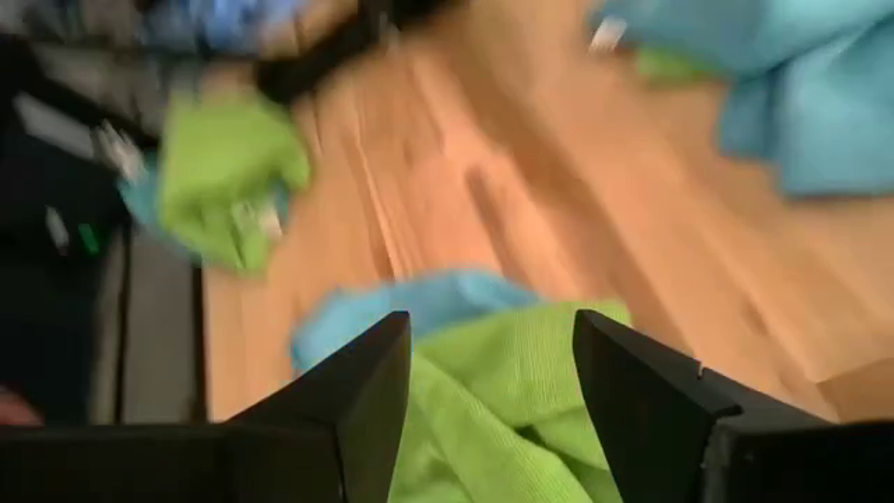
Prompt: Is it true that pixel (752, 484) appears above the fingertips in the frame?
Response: no

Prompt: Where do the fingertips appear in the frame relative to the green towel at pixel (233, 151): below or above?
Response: below

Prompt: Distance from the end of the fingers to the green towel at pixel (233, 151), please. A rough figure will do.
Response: 44 cm

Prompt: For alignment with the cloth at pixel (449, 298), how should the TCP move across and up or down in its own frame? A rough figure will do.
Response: left by 2 cm, down by 9 cm

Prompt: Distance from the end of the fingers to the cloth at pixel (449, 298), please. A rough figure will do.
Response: 22 cm

